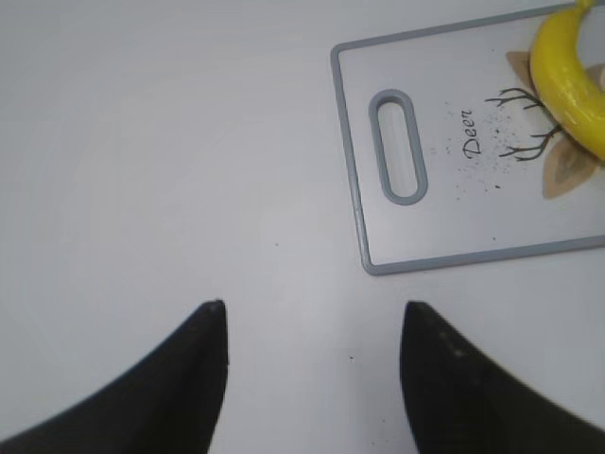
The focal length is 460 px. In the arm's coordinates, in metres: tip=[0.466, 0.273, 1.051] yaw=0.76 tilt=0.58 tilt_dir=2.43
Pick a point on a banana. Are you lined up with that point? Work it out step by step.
Banana: at (572, 98)
Where the gripper would land: (328, 322)
Error right in the image ≈ 0.198 m
Error up in the image ≈ 0.181 m
Image right, in the arm's axes = (cos(yaw), sin(yaw)) = (cos(0.76), sin(0.76)) = (0.725, 0.689)
Image up, in the arm's axes = (-sin(yaw), cos(yaw)) = (-0.689, 0.725)
Move = error right · image right + error up · image up = 0.198 · (0.725, 0.689) + 0.181 · (-0.689, 0.725) = (0.019, 0.268) m
Goal = tip + move = (0.466, 0.273) + (0.019, 0.268) = (0.485, 0.541) m
Length of the move = √(0.019² + 0.268²) = 0.269 m
Lined up (within 0.02 m)? 0.269 ≥ 0.02, so no
